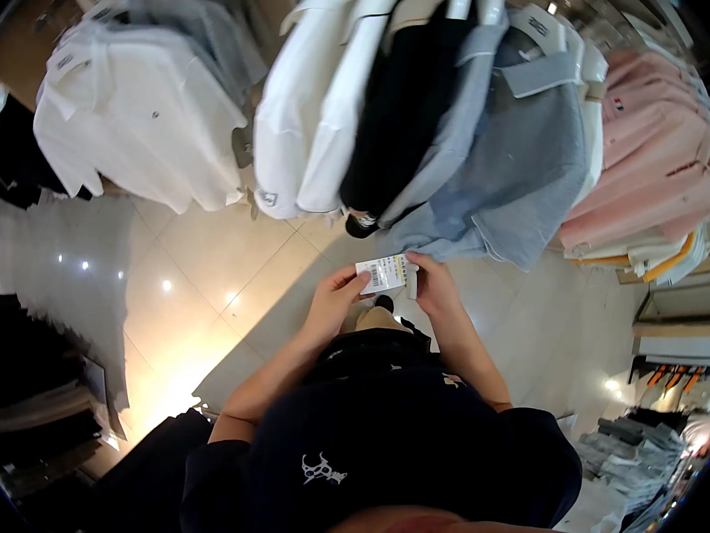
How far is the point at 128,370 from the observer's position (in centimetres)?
112.8

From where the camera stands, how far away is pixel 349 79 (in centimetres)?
24.0

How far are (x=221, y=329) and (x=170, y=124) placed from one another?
108.8 cm

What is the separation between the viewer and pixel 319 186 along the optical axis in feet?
1.29

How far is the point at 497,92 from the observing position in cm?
31.3

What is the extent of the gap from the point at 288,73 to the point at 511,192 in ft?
1.26

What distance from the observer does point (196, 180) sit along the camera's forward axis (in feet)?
2.16

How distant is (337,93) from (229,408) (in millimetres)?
446

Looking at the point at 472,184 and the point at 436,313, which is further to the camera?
the point at 472,184

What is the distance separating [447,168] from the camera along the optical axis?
317mm

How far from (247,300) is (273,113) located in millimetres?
1162

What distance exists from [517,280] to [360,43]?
5.138 ft

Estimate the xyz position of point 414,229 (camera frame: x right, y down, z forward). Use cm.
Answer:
(9.8, -6.0, 43.5)

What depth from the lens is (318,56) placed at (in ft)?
0.71

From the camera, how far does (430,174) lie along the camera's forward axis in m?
0.33

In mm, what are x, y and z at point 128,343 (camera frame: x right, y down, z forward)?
(-1343, 491, 1163)

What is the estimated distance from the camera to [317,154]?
32.1 centimetres

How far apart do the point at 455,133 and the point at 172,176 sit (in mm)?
722

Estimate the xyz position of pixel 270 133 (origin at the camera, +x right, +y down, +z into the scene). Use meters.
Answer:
(-0.098, -0.154, 0.280)
